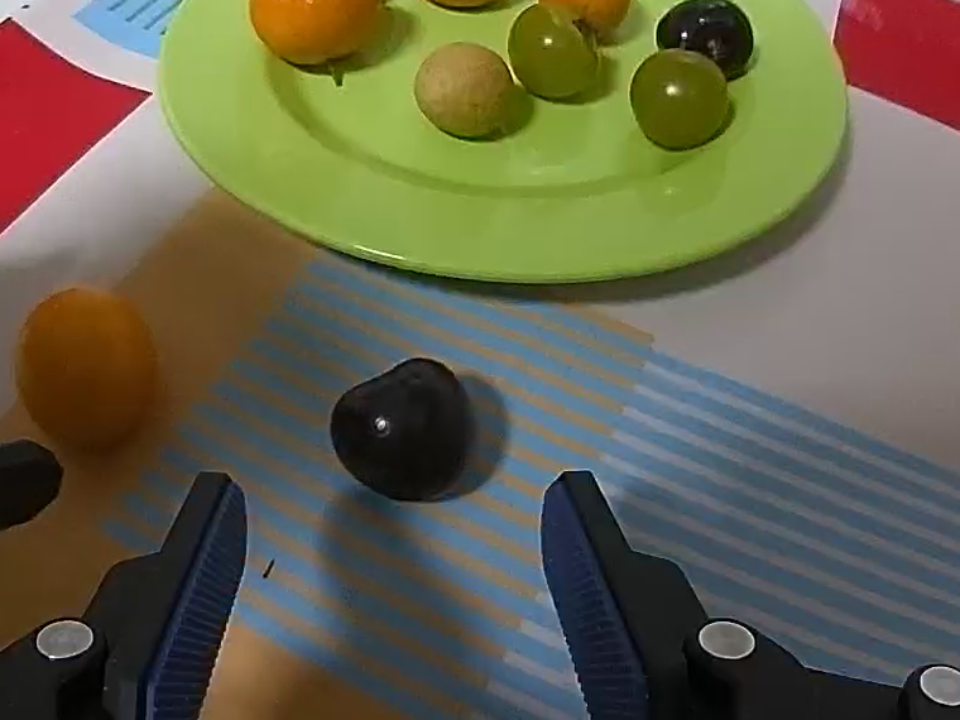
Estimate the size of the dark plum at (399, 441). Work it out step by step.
True span ≈ 2.7 cm
Edge pixels: (345, 469), (473, 404)
Apparent span = sqrt((473 - 345)^2 + (469 - 404)^2) = 144 px
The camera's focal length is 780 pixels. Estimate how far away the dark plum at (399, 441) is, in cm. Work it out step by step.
Depth = focal length * true span / apparent span = 780 * 2.7 / 144 = 14.6 cm
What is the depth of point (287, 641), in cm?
13.5
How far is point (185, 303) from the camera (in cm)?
18.9
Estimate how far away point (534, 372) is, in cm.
17.1
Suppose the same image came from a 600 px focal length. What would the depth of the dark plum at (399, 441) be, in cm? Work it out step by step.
Depth = focal length * true span / apparent span = 600 * 2.7 / 144 = 11.2 cm
